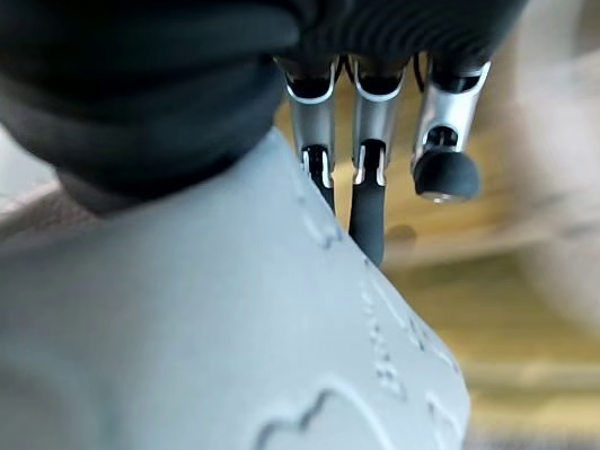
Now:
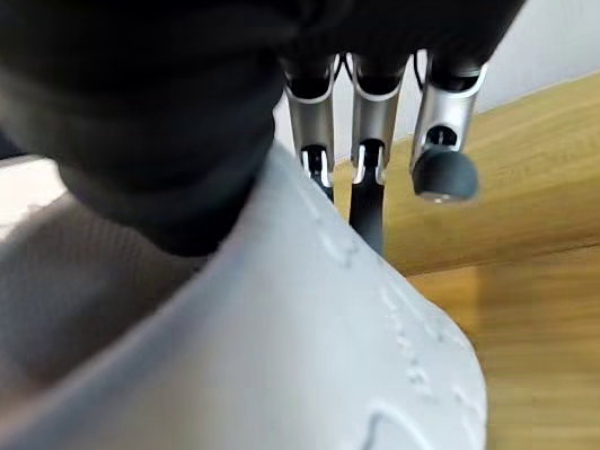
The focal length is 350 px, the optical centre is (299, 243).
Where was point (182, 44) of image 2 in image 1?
on the gripper
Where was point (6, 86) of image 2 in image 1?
on the gripper
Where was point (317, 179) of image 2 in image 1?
on the gripper
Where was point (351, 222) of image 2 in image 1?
on the gripper
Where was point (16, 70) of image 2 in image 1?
on the gripper
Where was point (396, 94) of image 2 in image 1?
on the gripper
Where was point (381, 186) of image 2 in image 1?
on the gripper
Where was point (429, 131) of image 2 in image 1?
on the gripper
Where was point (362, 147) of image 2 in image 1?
on the gripper
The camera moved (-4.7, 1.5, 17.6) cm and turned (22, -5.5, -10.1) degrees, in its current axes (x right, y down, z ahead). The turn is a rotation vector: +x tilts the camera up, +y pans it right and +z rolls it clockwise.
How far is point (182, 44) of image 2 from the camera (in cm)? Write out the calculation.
Match in image 1: it moves with the camera, so can't triangulate
Depth by eye ≈ 4.8 cm
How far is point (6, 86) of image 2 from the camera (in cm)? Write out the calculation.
Match in image 1: it moves with the camera, so can't triangulate
Depth by eye ≈ 5.1 cm
